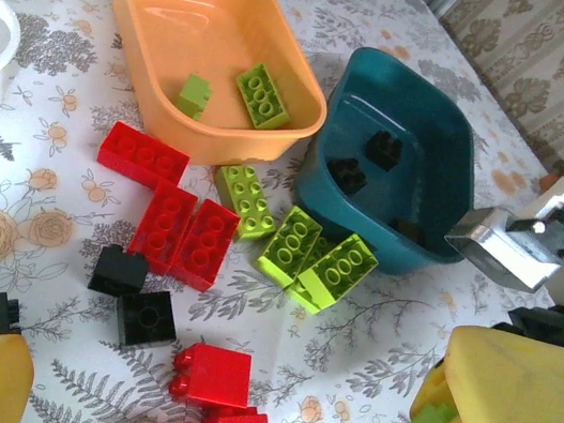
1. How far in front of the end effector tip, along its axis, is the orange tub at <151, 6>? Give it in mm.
Approx. 414 mm
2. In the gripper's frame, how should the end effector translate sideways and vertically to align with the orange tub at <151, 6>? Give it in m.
0.086 m left; 0.064 m up
